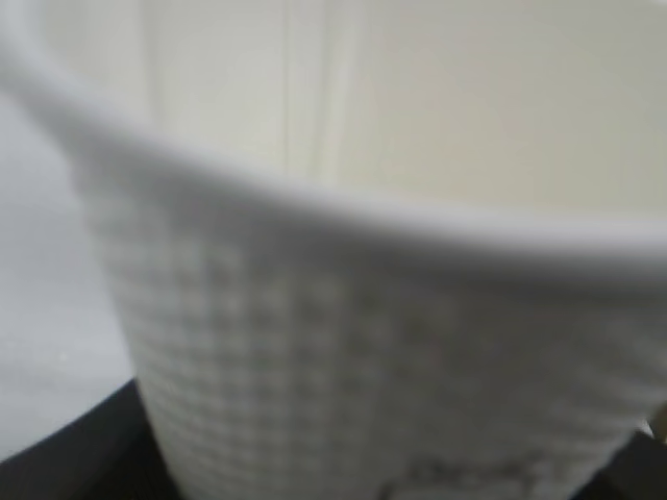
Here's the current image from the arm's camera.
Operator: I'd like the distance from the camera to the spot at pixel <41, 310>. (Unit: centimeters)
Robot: 23.9 centimeters
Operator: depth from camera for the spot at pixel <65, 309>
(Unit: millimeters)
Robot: 243 millimeters
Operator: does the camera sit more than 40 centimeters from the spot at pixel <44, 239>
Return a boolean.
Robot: false
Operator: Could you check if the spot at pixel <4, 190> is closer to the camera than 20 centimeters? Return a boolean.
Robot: false
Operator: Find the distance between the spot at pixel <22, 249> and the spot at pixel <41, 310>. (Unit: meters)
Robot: 0.051 meters
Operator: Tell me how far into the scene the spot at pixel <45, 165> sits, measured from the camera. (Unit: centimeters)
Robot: 34.5 centimeters
